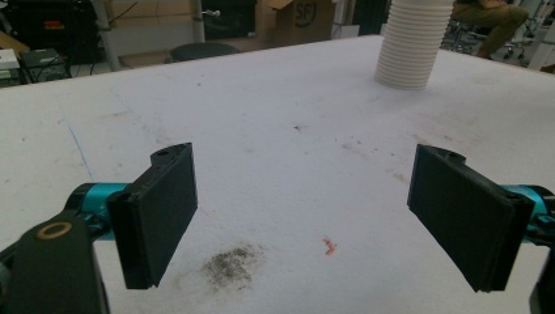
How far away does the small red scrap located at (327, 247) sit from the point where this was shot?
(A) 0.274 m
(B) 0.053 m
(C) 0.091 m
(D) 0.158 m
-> D
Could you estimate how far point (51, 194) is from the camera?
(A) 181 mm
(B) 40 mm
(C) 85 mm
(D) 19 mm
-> A
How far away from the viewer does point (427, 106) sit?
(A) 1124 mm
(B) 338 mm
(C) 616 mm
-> B
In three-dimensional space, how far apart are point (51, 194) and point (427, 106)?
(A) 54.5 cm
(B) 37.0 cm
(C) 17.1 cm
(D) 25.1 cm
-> B
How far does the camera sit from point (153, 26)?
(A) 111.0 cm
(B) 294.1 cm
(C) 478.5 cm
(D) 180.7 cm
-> D
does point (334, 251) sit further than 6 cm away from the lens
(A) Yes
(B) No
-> A
